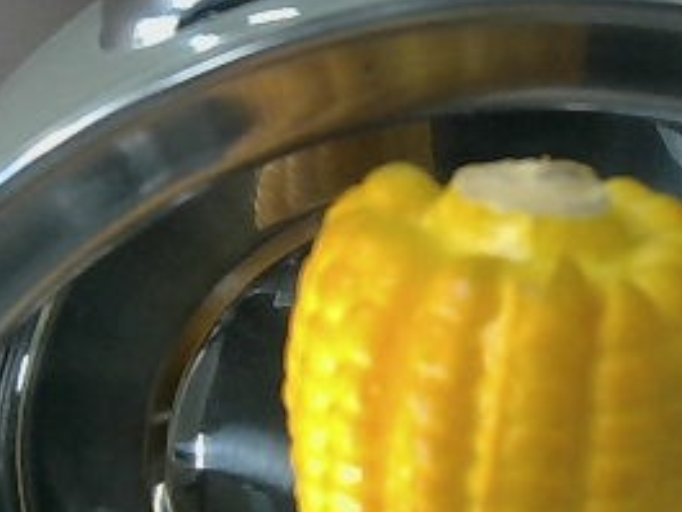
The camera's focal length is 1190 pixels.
The camera's distance to pixel column 60, row 466 comes out to 25.4 cm.
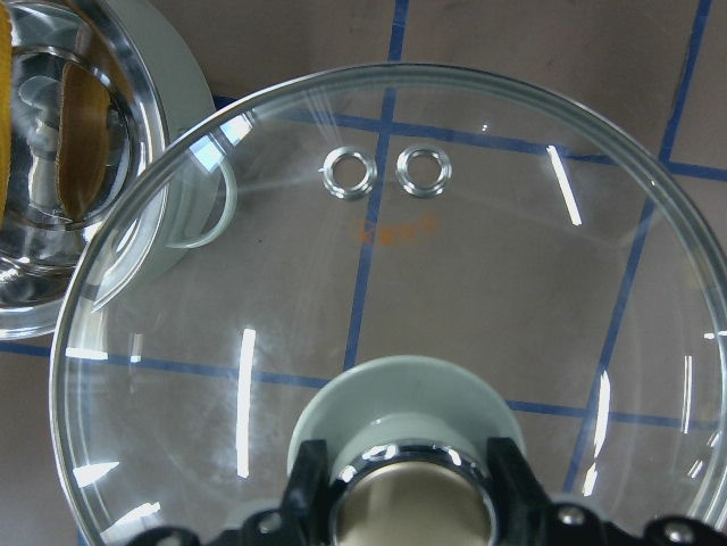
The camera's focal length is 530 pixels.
The camera's distance to pixel column 39, row 295 comes out to 34.7 cm.
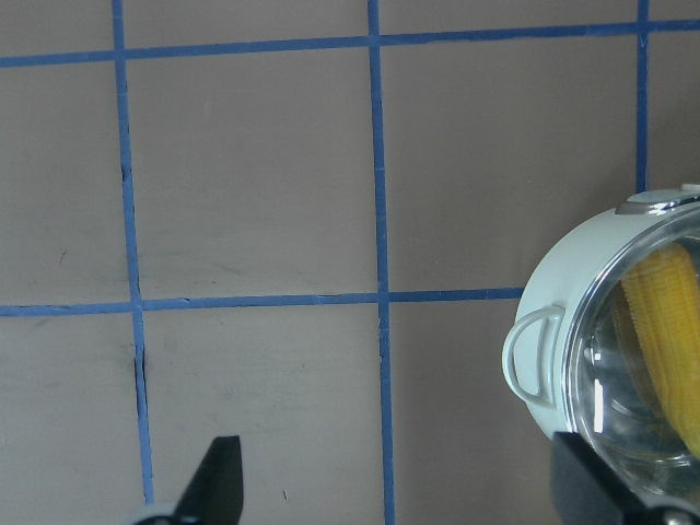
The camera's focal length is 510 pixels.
The camera's distance to pixel column 422, row 198 comes out to 47.4 cm.
